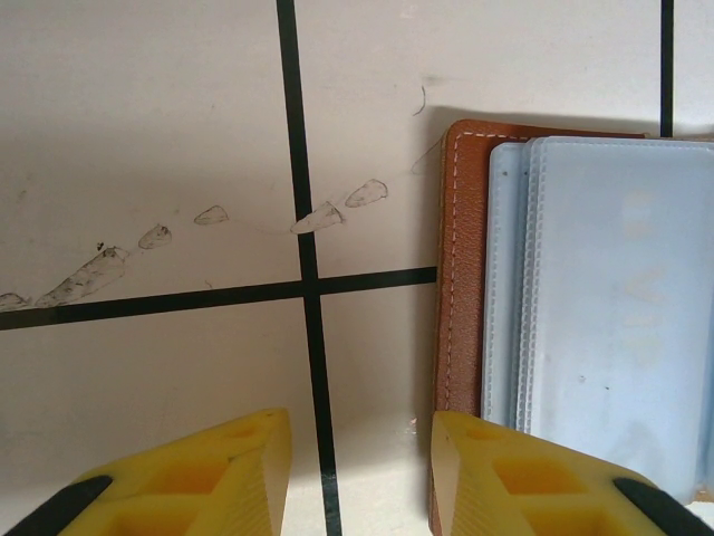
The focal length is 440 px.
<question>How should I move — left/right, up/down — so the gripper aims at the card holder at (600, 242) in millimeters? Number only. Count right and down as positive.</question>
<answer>(58, -31)</answer>
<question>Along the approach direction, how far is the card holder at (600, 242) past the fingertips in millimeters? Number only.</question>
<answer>29</answer>
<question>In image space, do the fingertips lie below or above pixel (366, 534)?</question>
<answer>above</answer>
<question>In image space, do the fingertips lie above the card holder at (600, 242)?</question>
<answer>no</answer>
